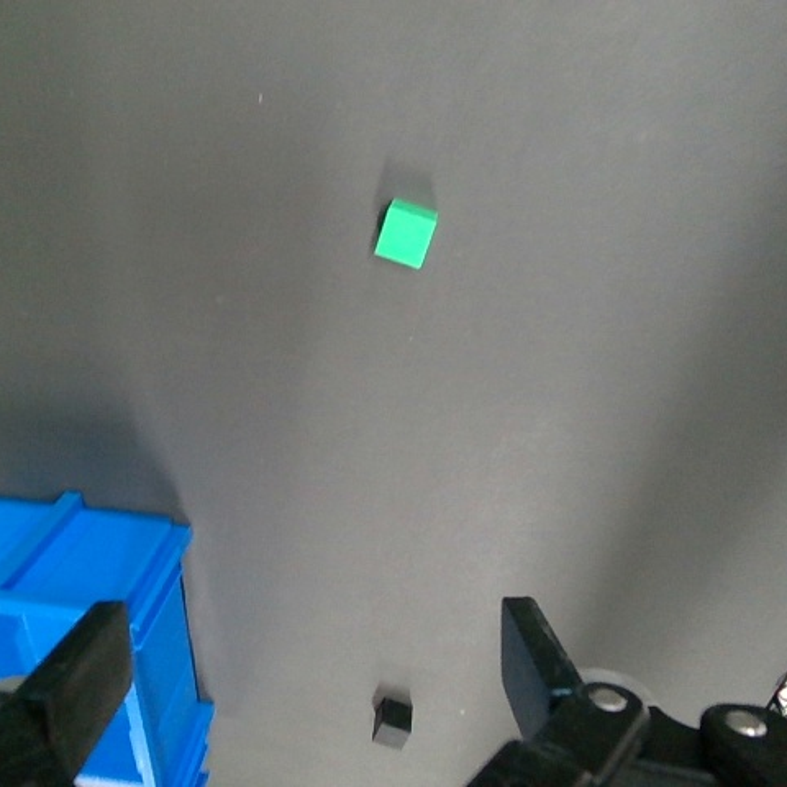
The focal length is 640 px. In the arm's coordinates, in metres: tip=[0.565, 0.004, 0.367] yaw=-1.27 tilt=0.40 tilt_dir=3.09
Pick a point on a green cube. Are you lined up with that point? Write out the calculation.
Green cube: pixel (405, 232)
Where the gripper would land: (411, 270)
Gap right in the picture: about -0.002 m
Gap up in the picture: about 0.036 m
Picture right, in the arm's axes = (cos(yaw), sin(yaw)) = (cos(-1.27), sin(-1.27)) = (0.296, -0.955)
Picture up, in the arm's axes = (-sin(yaw), cos(yaw)) = (0.955, 0.296)
Move = gap right * picture right + gap up * picture up = -0.002 * (0.296, -0.955) + 0.036 * (0.955, 0.296) = (0.034, 0.013) m
Target = tip + move = (0.565, 0.004) + (0.034, 0.013) = (0.599, 0.017) m
Length of the move = sqrt(0.034^2 + 0.013^2) = 0.036 m
Lined up (within 0.02 m)? 0.036 >= 0.02, so no
